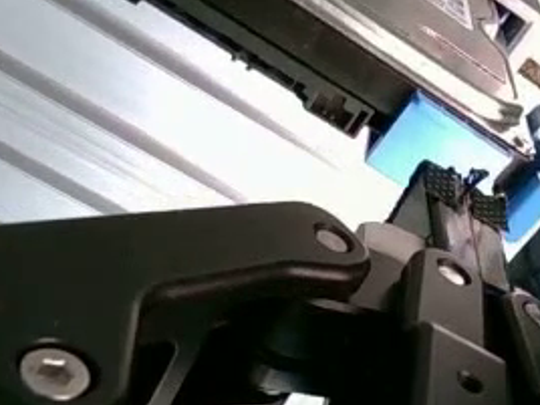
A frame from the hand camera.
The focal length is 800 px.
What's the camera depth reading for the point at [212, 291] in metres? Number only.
0.096
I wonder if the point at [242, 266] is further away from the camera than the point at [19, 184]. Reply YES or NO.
NO
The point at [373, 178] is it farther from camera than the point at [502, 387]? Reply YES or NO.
YES
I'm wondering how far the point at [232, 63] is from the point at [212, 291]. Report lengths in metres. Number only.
0.255
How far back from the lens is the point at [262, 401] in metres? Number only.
0.107
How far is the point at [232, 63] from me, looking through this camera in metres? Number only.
0.341
